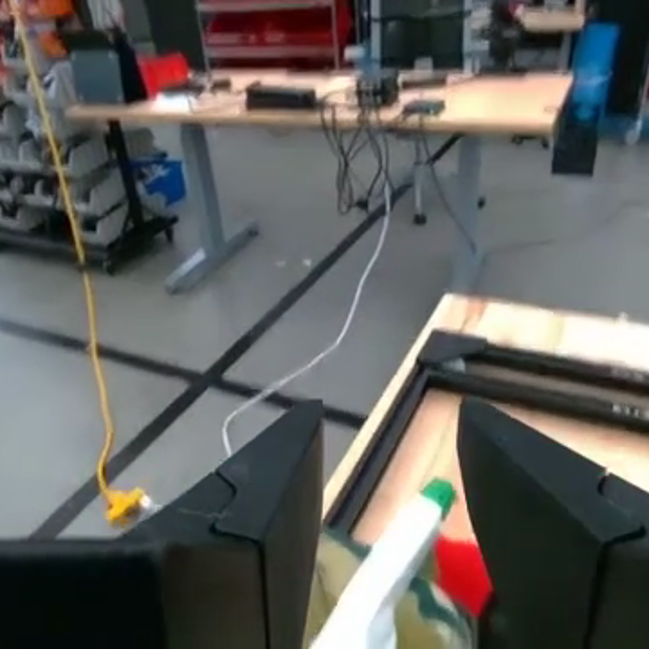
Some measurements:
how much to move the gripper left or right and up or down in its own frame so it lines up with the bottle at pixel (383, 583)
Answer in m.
It's 0.006 m to the right and 0.116 m down.

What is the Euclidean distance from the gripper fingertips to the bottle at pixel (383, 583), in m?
I estimate 0.144 m.

